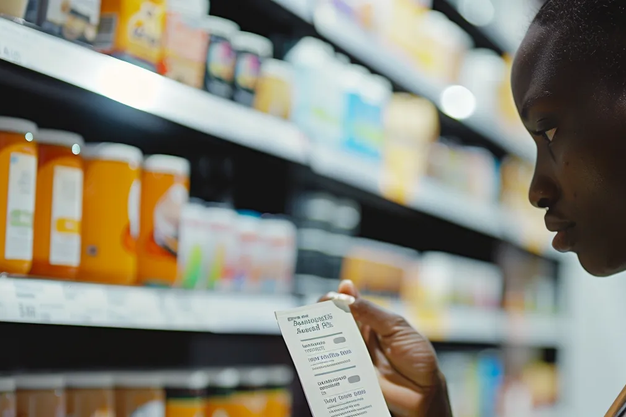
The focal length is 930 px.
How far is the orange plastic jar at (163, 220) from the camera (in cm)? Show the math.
Edge pixels: (166, 155), (158, 285)
Real size ≈ 21.7 cm
Size in the image = √((166 − 158)² + (285 − 155)²) = 130 px
Depth = focal length × real size ÷ size in the image = 930 × 21.7 ÷ 130 = 155.2 cm
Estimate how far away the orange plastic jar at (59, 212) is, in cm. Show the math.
Edge pixels: (59, 130), (55, 278)
Real size ≈ 21.3 cm
Size in the image = √((59 − 55)² + (278 − 130)²) = 148 px
Depth = focal length × real size ÷ size in the image = 930 × 21.3 ÷ 148 = 133.8 cm
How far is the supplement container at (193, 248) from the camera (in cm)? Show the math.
Edge pixels: (198, 199), (191, 289)
Real size ≈ 16.1 cm
Size in the image = √((198 − 191)² + (289 − 199)²) = 90 px
Depth = focal length × real size ÷ size in the image = 930 × 16.1 ÷ 90 = 166.4 cm
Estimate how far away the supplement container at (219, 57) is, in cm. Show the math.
Edge pixels: (222, 17), (214, 94)
Real size ≈ 14.2 cm
Size in the image = √((222 − 214)² + (94 − 17)²) = 77 px
Depth = focal length × real size ÷ size in the image = 930 × 14.2 ÷ 77 = 171.5 cm
